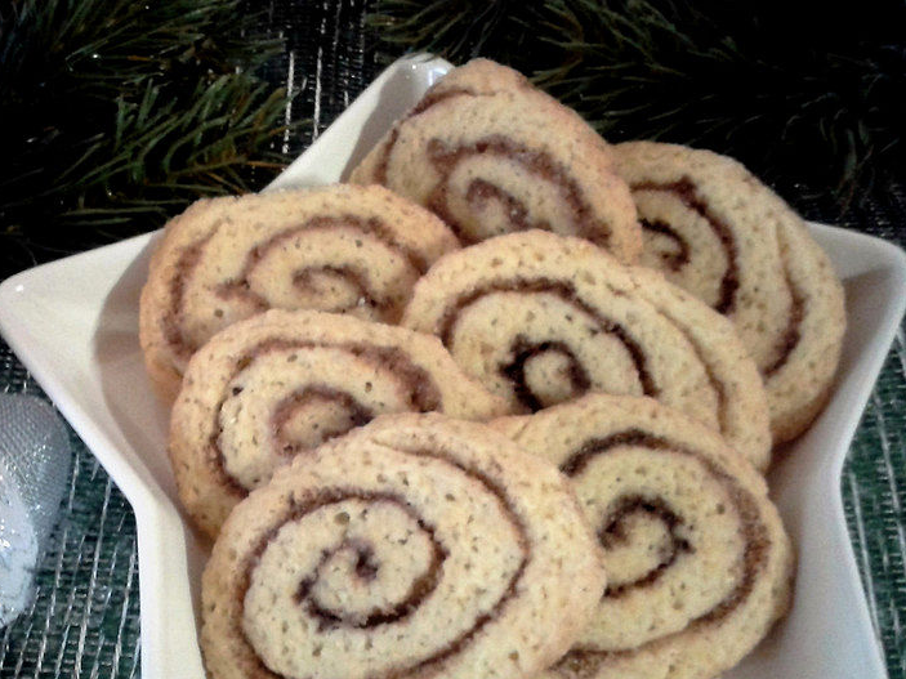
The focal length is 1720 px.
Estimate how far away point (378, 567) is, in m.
0.27
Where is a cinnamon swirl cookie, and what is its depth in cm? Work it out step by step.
Position in the image: (395, 584)
Edges: (205, 661), (580, 514)
Span in pixels = sqrt((580 - 205)**2 + (661 - 514)**2) = 403 px
Physical span ~ 6.3 cm
Distance = focal length * physical span / span in pixels = 1720 * 6.3 / 403 = 26.9 cm
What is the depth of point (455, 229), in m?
0.32
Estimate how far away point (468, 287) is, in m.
0.29
